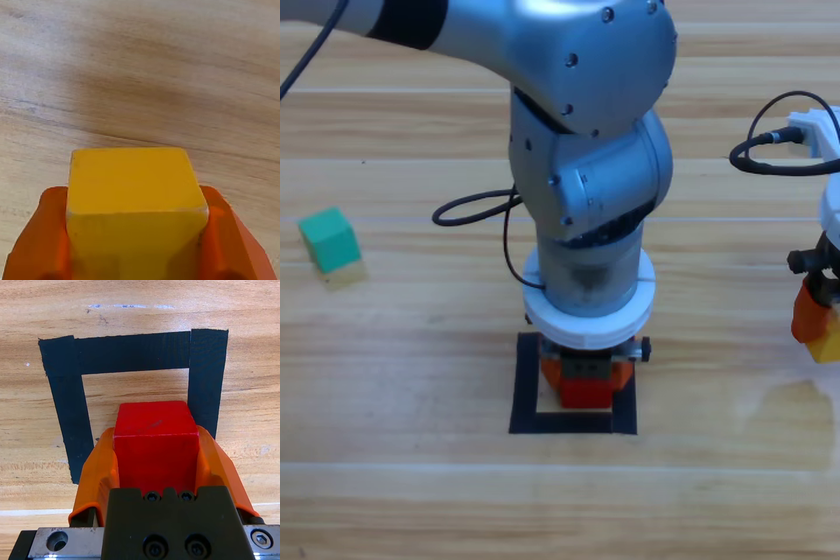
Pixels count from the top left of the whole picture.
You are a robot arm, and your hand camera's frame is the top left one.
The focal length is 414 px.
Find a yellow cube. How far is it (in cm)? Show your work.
Location: (135, 199)
Opposite edges: (66, 227), (205, 223)
Apparent size = √((205 − 66)² + (227 − 223)²) = 139 px
True size ≈ 4.0 cm
Distance = focal length × true size / apparent size = 414 × 4.0 / 139 = 11.9 cm
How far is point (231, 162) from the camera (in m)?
0.19
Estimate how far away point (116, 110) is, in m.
0.18
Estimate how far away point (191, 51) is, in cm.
16.9
